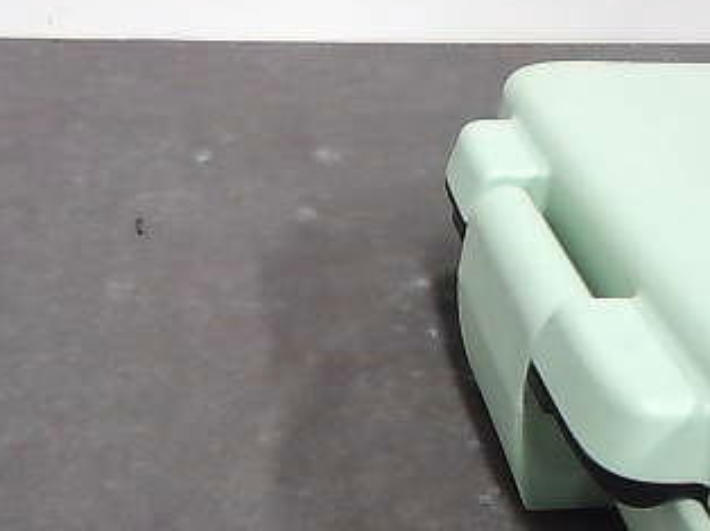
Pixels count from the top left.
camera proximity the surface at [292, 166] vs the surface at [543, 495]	the surface at [543, 495]
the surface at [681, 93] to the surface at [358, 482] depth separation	6.0 centimeters
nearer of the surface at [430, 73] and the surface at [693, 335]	the surface at [693, 335]
